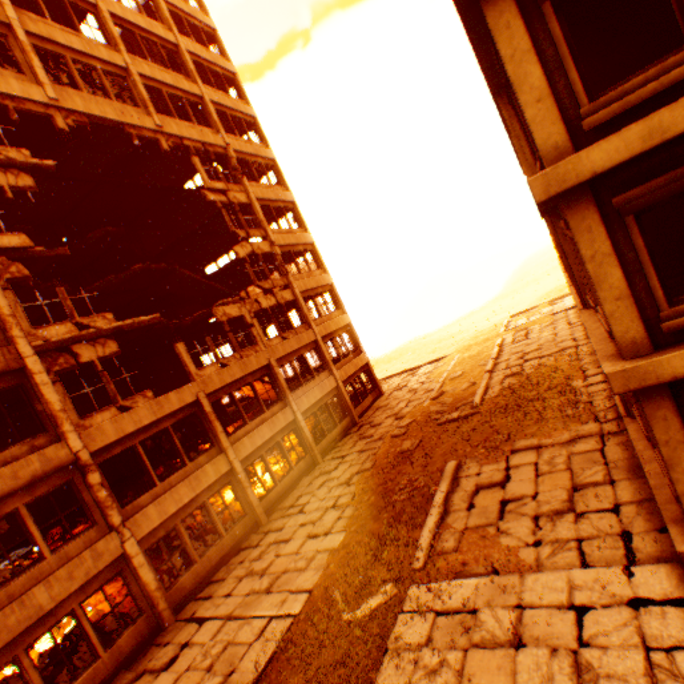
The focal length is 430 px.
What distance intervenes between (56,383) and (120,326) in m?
3.02

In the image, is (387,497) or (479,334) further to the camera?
(479,334)

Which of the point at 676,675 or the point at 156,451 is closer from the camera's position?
the point at 676,675

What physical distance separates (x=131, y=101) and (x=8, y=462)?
2175cm

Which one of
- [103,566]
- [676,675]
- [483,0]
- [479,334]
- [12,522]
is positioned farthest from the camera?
[479,334]

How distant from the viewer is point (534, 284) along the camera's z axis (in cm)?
7196

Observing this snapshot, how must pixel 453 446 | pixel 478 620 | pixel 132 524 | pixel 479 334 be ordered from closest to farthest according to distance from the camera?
pixel 478 620
pixel 132 524
pixel 453 446
pixel 479 334

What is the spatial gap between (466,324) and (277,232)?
4237cm

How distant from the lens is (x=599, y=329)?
8.74m

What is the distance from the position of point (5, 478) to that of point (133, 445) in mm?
3618

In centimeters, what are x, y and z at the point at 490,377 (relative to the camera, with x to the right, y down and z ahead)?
(760, 188, 2187)

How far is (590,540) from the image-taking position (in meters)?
8.21

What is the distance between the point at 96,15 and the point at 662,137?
24.2 m

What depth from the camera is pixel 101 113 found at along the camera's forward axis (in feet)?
58.3

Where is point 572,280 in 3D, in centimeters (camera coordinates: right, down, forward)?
(592, -155, 1105)

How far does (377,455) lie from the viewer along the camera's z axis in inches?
727

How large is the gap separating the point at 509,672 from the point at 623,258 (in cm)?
639

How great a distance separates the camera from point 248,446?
1768cm

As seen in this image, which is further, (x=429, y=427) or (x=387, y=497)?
(x=429, y=427)

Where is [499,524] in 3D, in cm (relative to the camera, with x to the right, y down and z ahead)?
(366, 428, 975)

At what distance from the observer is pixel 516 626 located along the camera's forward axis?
687cm

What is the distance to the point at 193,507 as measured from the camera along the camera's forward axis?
14689 mm

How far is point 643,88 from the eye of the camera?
576cm
